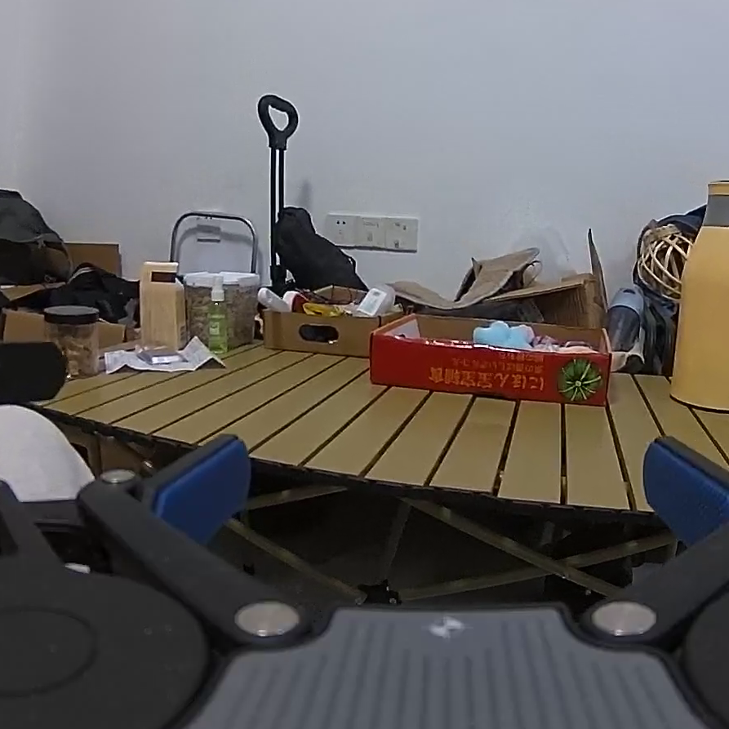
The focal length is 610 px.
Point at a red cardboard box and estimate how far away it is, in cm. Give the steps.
Position in the image: (422, 351)
Edge pixels: (369, 349), (609, 367)
Span in the image = sqrt((609 - 369)^2 + (367 - 349)^2) = 241 px
Actual span ≈ 32.1 cm
Depth = focal length * actual span / span in the image = 610 * 32.1 / 241 = 81.2 cm
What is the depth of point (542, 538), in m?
0.575
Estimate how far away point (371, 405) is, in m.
0.739
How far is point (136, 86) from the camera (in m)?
1.688
